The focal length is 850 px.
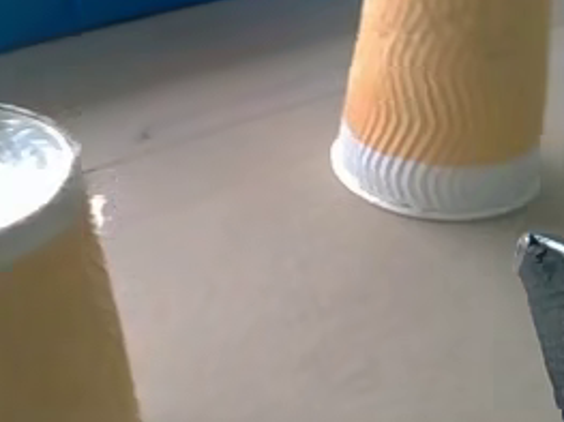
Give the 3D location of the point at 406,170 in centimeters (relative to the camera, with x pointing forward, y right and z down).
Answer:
(28.4, 3.9, -1.3)

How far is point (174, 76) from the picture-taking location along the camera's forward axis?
0.380 meters

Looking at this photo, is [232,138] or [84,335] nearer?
[84,335]

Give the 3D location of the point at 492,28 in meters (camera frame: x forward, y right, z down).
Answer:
(0.259, 0.060, -0.053)

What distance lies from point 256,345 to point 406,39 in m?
0.105

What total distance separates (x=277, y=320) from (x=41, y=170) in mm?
114

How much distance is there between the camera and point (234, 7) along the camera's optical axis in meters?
0.453

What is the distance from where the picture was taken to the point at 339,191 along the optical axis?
0.302 m

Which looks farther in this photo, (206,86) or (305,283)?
(206,86)

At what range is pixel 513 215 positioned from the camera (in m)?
0.292

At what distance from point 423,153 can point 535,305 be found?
177 millimetres

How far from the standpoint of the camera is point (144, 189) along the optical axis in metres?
0.299

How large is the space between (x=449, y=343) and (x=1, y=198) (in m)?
0.141

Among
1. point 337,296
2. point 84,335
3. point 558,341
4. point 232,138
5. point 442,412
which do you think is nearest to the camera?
point 558,341

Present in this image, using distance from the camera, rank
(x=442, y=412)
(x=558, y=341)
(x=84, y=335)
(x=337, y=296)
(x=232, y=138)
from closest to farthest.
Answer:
(x=558, y=341) → (x=84, y=335) → (x=442, y=412) → (x=337, y=296) → (x=232, y=138)

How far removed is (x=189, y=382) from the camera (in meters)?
0.219

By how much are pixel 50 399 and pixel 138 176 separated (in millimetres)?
173

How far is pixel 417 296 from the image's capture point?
0.254m

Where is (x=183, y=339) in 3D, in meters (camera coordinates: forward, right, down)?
(0.234, -0.027, 0.036)

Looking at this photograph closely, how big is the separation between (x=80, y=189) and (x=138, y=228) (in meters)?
0.134

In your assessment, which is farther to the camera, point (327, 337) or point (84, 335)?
point (327, 337)

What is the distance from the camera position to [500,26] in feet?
0.853

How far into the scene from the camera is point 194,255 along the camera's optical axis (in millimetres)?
268
